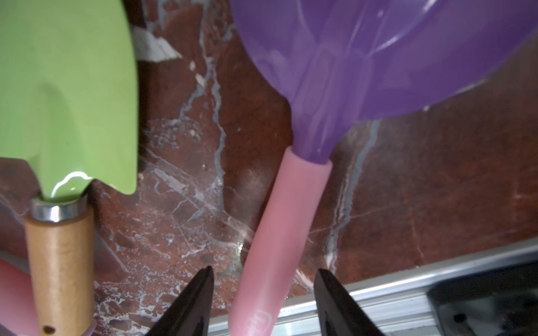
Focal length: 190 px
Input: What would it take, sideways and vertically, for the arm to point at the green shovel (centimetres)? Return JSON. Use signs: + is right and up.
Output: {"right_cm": -6.9, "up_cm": 8.2}
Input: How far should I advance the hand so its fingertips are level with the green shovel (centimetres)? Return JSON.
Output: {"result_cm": 0.9}
